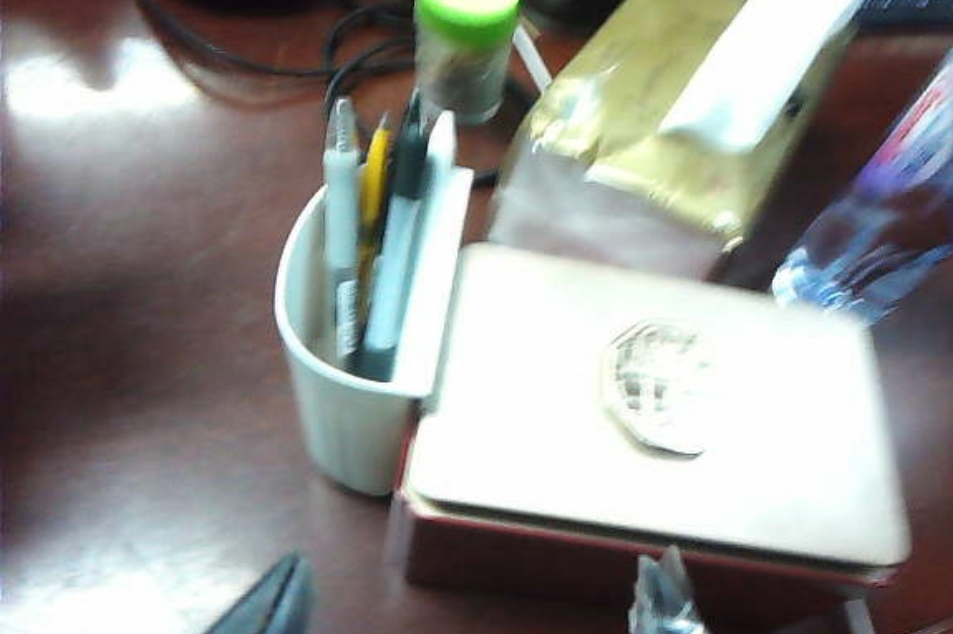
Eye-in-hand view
Looking at this frame, should the TCP go left to align with the pen holder near 355,417? Yes or no? -> Yes
Along the tool's pointing axis, how far past the tip is the pen holder near 355,417, in inches? Just the number. -> 4.6
